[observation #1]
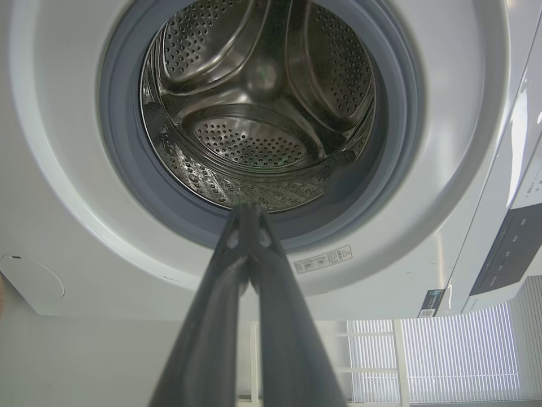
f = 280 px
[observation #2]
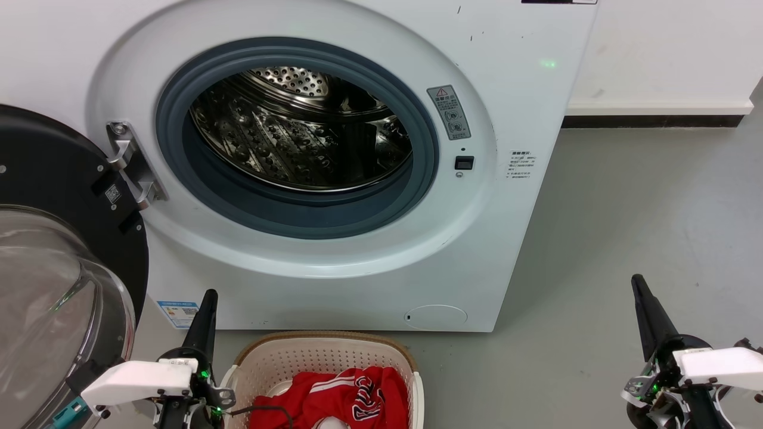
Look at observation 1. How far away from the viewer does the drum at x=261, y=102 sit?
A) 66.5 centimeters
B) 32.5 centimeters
A

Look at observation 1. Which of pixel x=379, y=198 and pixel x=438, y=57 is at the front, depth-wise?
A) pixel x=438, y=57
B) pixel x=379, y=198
A

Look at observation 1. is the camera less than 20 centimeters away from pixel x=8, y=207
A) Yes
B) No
B

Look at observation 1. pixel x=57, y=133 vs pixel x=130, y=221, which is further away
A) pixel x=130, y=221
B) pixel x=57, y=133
A

